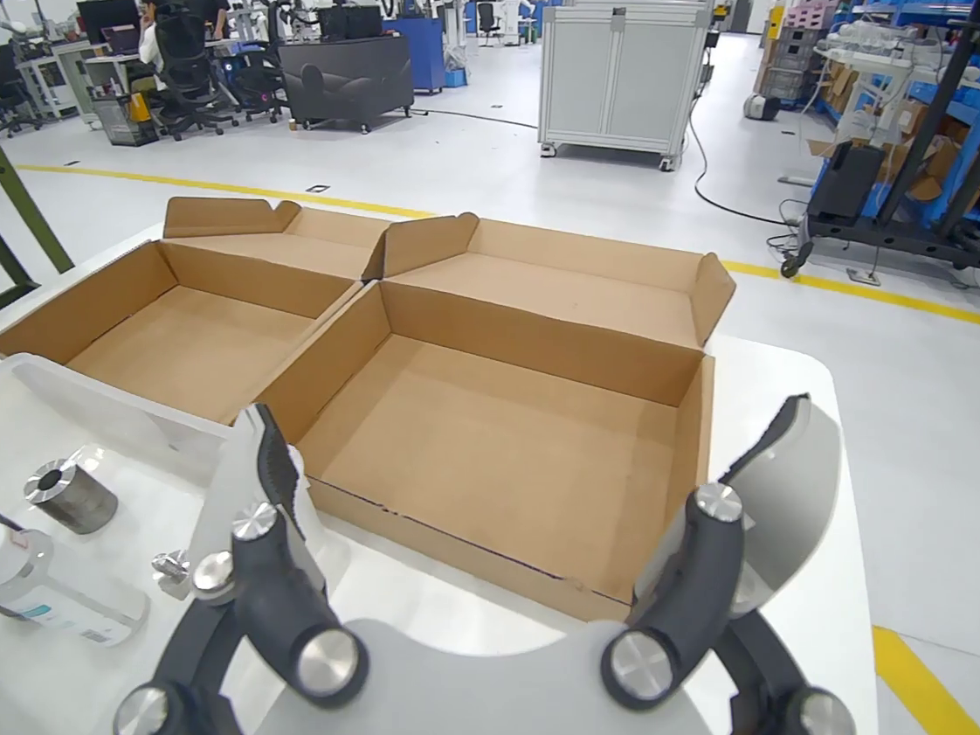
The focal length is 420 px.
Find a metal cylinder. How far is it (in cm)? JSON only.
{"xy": [71, 496], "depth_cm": 29.0}
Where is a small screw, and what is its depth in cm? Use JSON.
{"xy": [168, 560], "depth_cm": 24.5}
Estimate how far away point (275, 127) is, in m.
3.561
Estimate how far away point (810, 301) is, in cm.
155.1
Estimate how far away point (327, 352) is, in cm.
38.1
